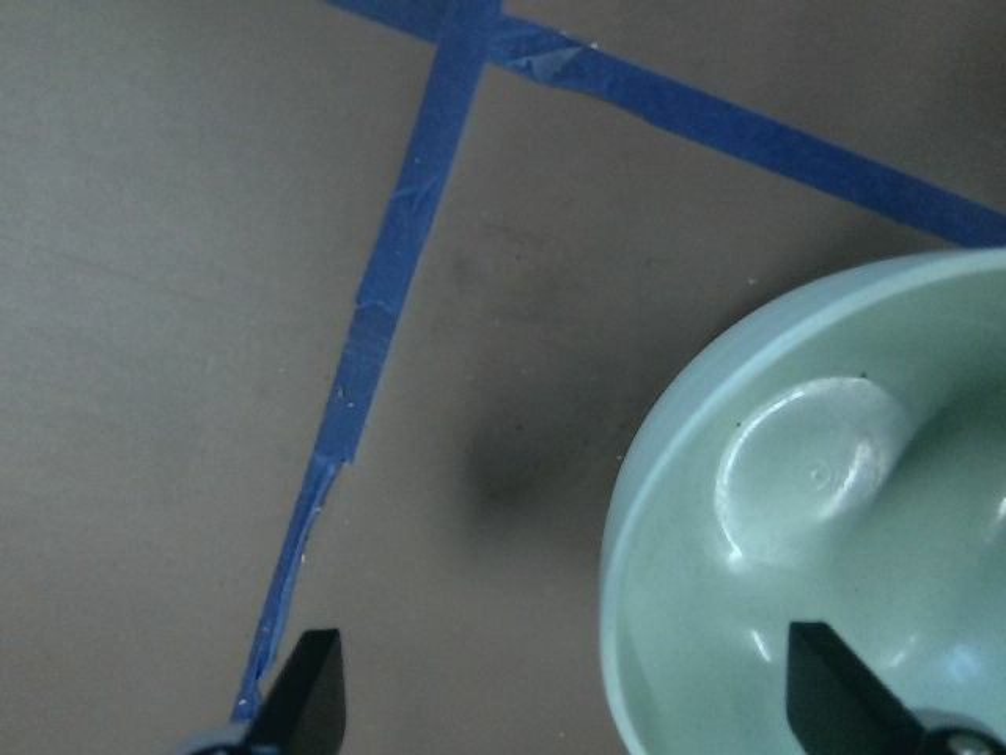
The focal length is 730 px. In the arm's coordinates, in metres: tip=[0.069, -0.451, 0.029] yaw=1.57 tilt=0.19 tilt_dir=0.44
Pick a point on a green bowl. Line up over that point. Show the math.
Green bowl: pixel (818, 519)
Where the gripper would land: (540, 560)
Gap right in the picture ≈ 0.072 m
Gap up in the picture ≈ 0.011 m
Picture right, in the arm's axes = (cos(yaw), sin(yaw)) = (cos(1.57), sin(1.57)) = (0.001, 1.000)
Picture up, in the arm's axes = (-sin(yaw), cos(yaw)) = (-1.000, 0.001)
Move = gap right * picture right + gap up * picture up = 0.072 * (0.001, 1.000) + 0.011 * (-1.000, 0.001) = (-0.011, 0.072) m
New position = tip + move = (0.069, -0.451) + (-0.011, 0.072) = (0.058, -0.379) m
Distance to move = sqrt((-0.011)^2 + 0.072^2) = 0.073 m
Lined up to begin with (within 0.02 m)? 0.073 >= 0.02, so no
